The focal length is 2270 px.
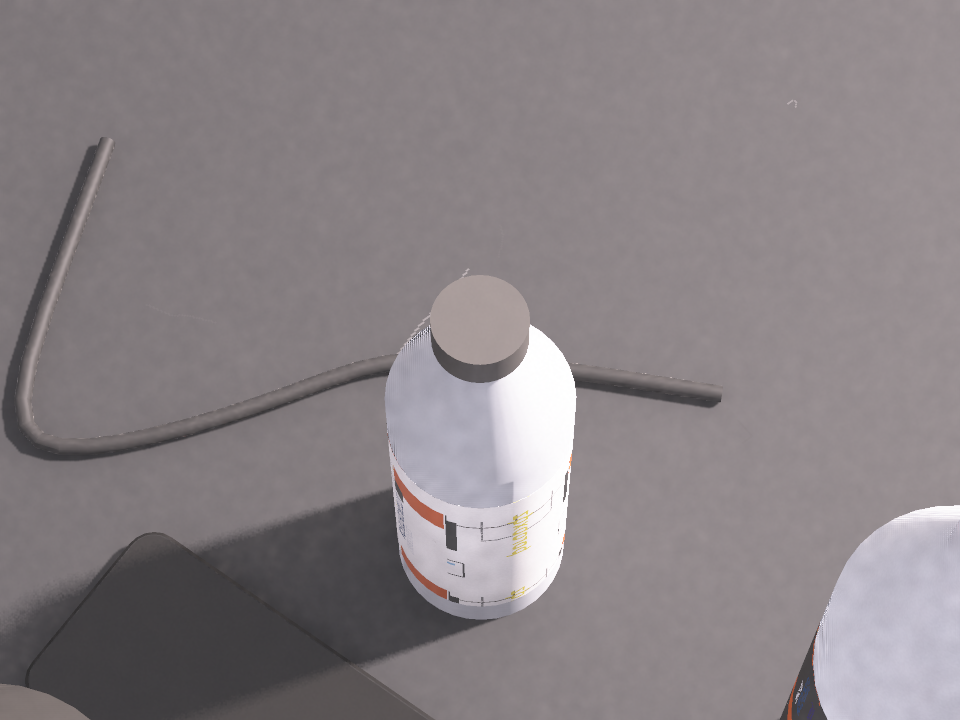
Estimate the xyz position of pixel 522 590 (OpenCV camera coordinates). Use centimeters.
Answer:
(1.5, 8.3, 81.7)

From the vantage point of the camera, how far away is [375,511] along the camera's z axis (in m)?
0.853

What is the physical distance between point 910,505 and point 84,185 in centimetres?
34.8

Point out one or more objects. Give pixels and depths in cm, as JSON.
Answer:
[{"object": "bottle", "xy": [480, 452], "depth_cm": 70.8}]

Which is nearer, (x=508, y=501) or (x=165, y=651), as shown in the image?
(x=508, y=501)

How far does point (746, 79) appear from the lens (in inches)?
36.79

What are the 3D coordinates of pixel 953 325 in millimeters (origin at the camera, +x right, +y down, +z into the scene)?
(185, -13, 886)

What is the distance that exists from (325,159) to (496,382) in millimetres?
253

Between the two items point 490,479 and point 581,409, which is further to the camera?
point 581,409

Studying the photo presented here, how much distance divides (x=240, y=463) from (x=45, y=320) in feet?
0.319

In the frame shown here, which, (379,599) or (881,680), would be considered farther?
(379,599)

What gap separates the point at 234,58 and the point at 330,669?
270 millimetres

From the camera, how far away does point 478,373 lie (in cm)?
67.8

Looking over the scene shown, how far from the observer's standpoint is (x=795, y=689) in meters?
0.715

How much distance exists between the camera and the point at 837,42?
3.091 feet

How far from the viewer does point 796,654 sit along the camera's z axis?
0.829 meters

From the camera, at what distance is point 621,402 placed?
0.872 m

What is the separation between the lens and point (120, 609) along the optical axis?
0.828m
